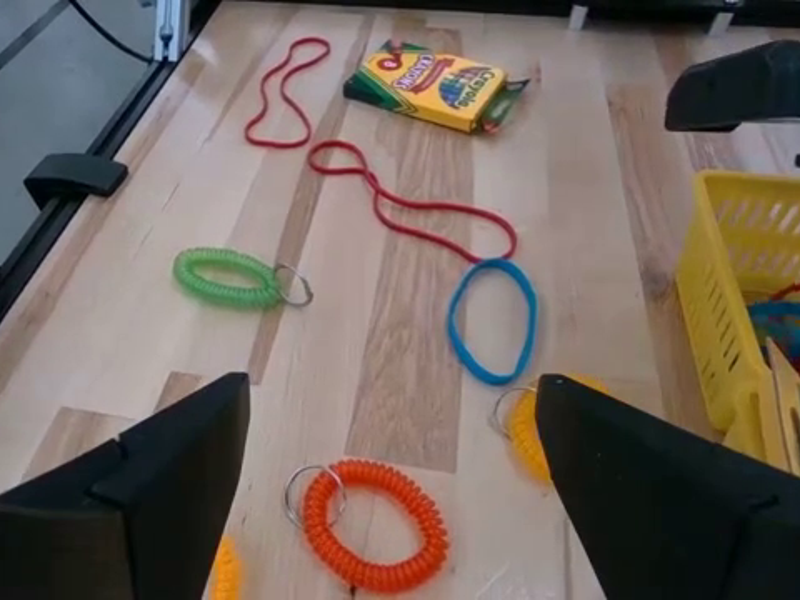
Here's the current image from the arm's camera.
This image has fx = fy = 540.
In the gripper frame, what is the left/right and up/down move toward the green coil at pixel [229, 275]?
70 mm to the left / 32 mm down
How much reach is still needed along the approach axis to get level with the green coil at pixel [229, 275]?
About 177 mm
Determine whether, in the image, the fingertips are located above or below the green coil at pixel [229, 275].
Below
